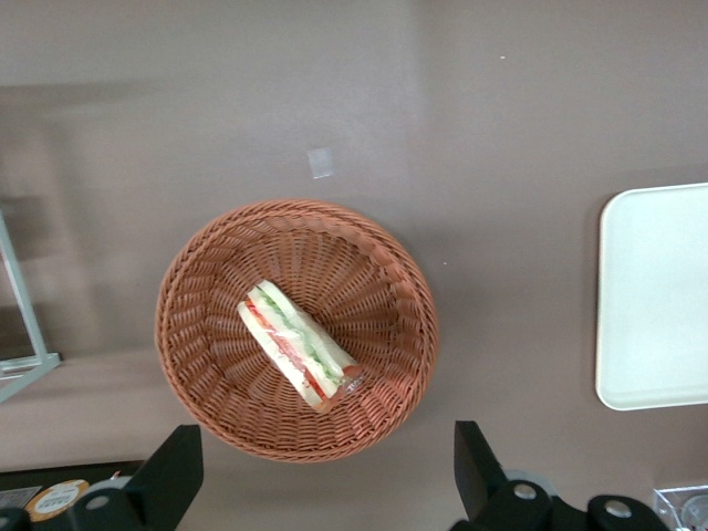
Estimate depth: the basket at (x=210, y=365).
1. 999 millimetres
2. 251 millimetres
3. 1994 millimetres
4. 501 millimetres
4. 501 millimetres
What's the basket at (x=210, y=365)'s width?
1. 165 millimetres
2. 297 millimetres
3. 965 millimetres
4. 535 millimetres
2. 297 millimetres
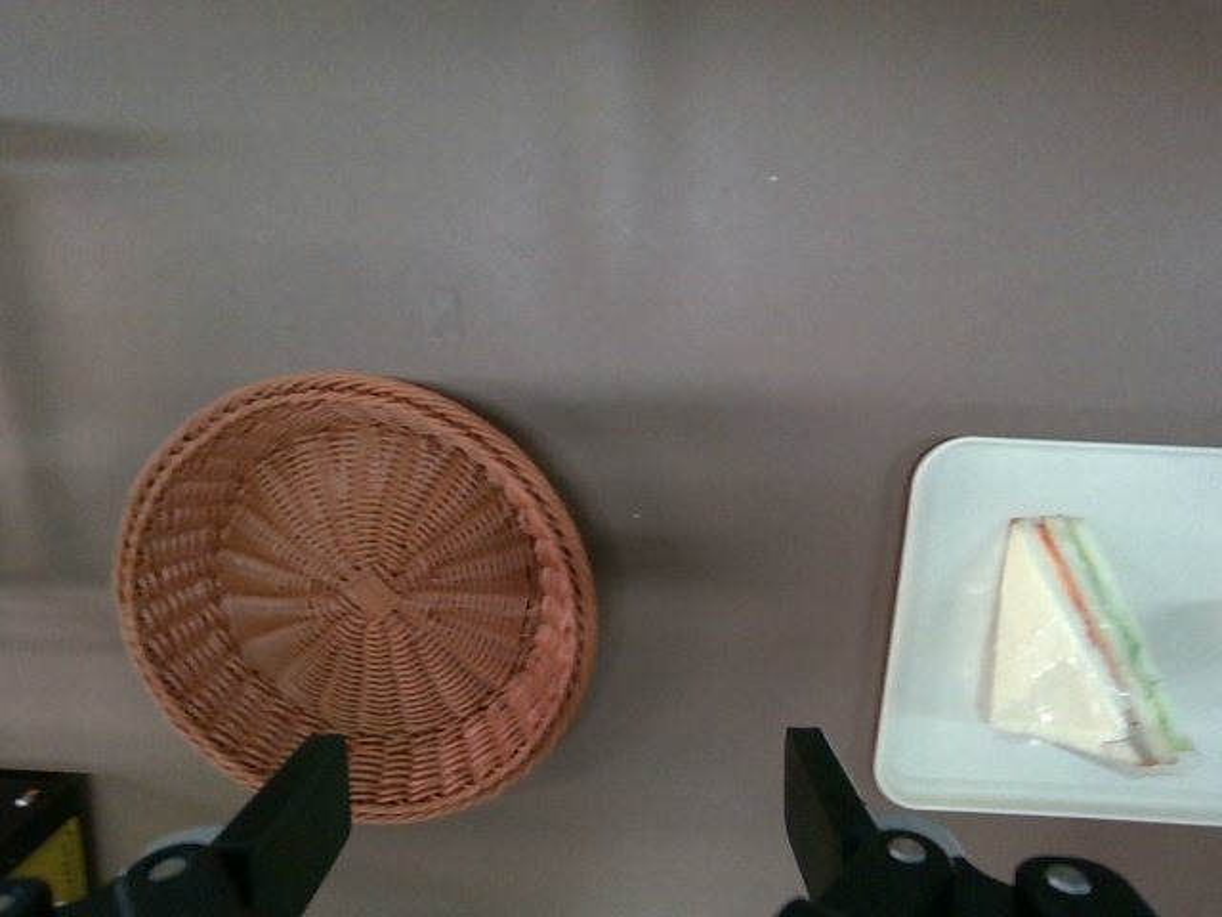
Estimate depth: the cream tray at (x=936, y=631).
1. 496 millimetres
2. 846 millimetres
1. 496 millimetres
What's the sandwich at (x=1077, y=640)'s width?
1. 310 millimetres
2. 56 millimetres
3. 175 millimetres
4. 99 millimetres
4. 99 millimetres
